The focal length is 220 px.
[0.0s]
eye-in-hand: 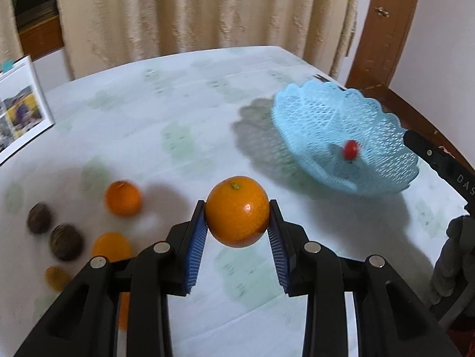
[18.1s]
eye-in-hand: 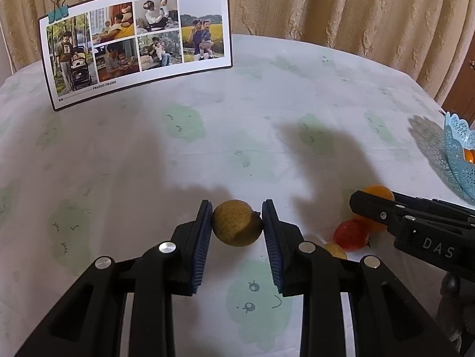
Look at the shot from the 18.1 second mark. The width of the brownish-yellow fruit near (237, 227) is 2.8 cm.
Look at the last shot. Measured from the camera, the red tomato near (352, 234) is 13.7 cm away.
